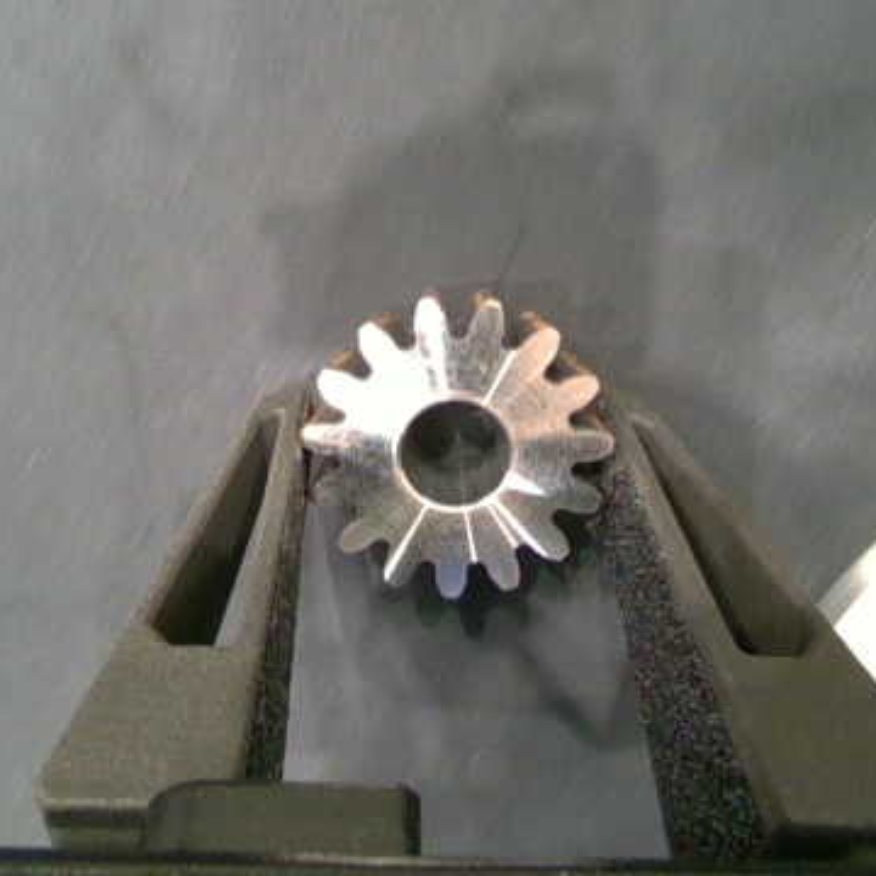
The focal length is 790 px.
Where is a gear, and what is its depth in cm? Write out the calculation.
Pixel: (456, 441)
Edge pixels: (348, 503), (592, 376)
Span in pixels = √((592 − 348)² + (503 − 376)²) = 275 px
True span ≈ 3.9 cm
Distance from the camera = focal length × true span ÷ span in pixels = 790 × 3.9 ÷ 275 = 11.2 cm
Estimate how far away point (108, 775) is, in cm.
6.5
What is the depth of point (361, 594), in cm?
14.0
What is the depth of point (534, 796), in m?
0.148
